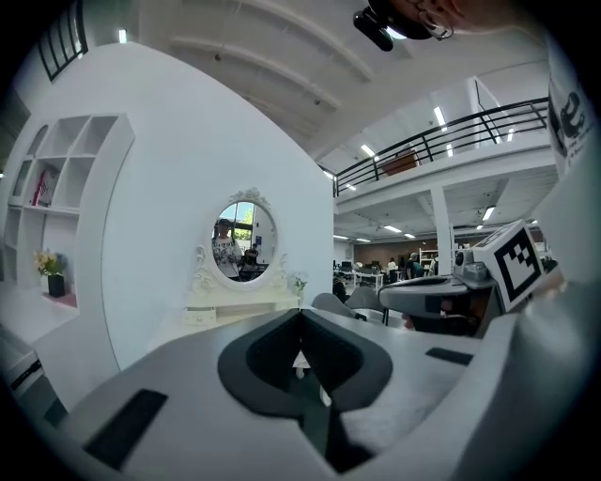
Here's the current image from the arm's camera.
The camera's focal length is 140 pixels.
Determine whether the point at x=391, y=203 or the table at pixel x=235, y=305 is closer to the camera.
The table at pixel x=235, y=305.
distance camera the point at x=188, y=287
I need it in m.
0.740 meters.
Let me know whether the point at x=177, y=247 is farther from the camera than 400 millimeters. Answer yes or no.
Yes.
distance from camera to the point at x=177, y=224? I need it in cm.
71.9 centimeters.
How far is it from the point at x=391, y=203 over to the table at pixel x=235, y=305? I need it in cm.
369.4 centimeters.
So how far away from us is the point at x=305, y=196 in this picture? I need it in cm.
130.1 centimeters.
